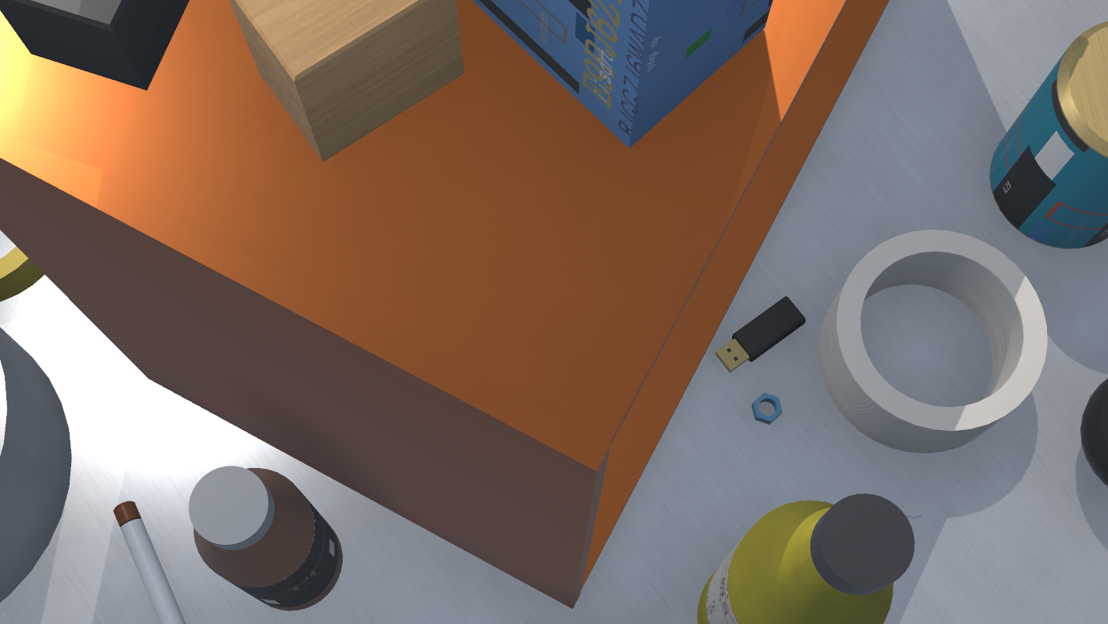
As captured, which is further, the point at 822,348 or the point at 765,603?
the point at 822,348

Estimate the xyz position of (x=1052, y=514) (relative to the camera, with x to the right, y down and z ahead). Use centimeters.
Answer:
(24.0, 9.7, 68.7)

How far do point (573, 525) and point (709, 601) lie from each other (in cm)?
18.1

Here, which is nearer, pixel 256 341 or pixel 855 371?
pixel 256 341

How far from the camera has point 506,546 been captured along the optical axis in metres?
0.59

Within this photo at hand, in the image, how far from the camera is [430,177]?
15.50 inches

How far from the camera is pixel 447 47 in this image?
38.3cm

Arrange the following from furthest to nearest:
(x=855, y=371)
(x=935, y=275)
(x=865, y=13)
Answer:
(x=865, y=13), (x=935, y=275), (x=855, y=371)

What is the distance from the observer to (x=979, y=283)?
69.1 cm

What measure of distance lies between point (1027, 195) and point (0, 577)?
20.34 inches

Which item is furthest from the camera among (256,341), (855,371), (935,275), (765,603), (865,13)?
(865,13)

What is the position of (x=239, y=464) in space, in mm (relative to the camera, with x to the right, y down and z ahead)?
(-152, 74, 692)

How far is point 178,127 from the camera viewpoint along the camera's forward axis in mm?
398

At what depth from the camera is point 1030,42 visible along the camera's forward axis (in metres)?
0.77

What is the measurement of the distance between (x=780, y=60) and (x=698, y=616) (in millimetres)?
337

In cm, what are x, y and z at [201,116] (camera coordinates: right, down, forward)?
(-9.8, -5.5, 39.9)

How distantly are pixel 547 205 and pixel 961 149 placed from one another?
0.42 m

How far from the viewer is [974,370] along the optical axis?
2.326 feet

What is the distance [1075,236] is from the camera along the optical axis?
70.8 cm

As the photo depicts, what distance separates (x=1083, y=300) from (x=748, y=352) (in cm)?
17.4

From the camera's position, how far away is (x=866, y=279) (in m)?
0.67

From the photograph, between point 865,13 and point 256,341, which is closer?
point 256,341

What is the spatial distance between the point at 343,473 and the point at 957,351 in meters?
0.31
